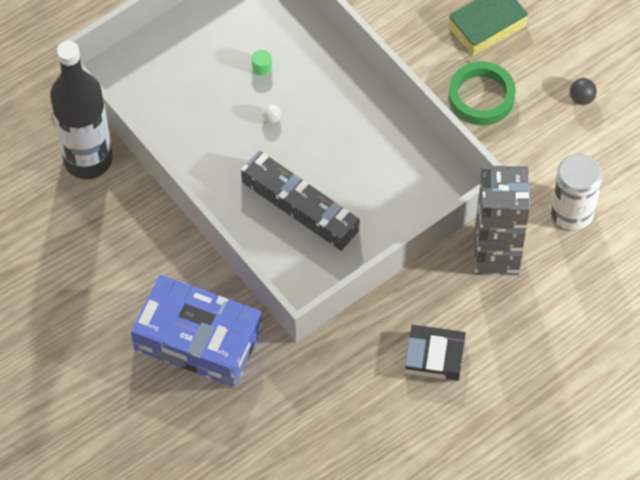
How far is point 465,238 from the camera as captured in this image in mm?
3393

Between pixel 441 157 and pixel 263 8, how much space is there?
390 millimetres

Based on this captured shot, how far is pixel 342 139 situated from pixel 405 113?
0.11m

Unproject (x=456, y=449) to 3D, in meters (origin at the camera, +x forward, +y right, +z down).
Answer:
(3.228, 0.195, 0.300)

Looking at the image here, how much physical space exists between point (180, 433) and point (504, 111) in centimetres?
71.7

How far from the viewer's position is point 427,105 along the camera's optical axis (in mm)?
3448

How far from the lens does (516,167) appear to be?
10.549 ft

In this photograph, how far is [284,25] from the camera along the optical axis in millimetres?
3574

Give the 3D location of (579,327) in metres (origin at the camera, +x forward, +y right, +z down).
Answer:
(3.321, 0.382, 0.129)

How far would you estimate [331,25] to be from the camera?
3.57 m

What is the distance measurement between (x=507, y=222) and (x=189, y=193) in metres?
0.48

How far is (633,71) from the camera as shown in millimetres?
3534

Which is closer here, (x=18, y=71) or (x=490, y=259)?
(x=490, y=259)

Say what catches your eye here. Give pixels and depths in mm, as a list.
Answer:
- ball (271, 113): 3464 mm

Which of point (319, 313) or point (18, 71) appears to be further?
point (18, 71)

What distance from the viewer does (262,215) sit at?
11.186 feet

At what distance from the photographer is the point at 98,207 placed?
134.67 inches
